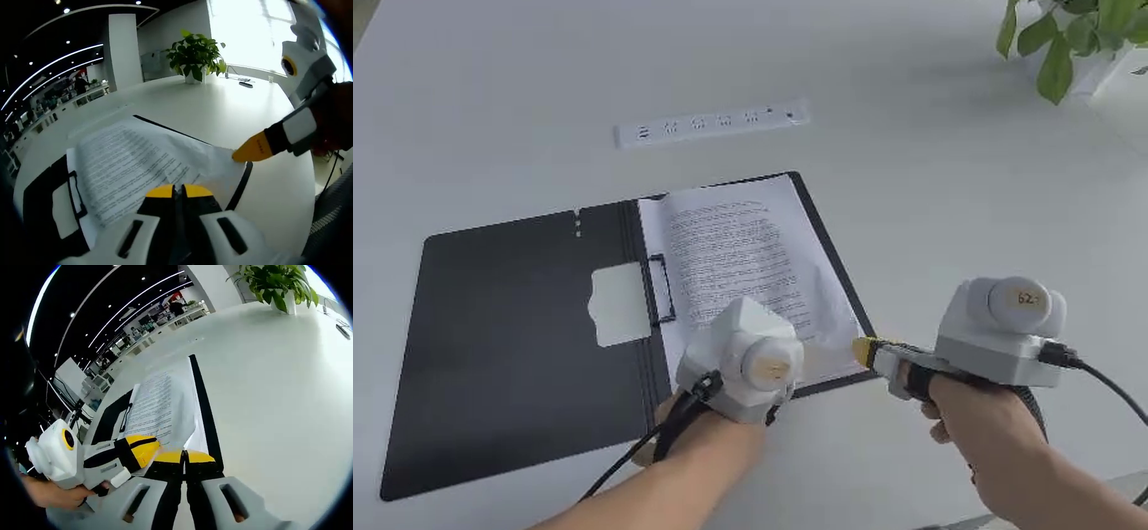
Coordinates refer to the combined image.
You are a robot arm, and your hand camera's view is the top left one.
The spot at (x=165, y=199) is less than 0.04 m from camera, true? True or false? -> false
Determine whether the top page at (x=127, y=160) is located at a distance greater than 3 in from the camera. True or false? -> true
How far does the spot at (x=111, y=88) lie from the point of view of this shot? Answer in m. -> It's about 2.474 m away.
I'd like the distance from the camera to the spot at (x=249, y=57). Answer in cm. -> Roughly 147.3 cm from the viewpoint.
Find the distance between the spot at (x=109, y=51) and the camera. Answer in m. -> Somewhere near 1.796 m.
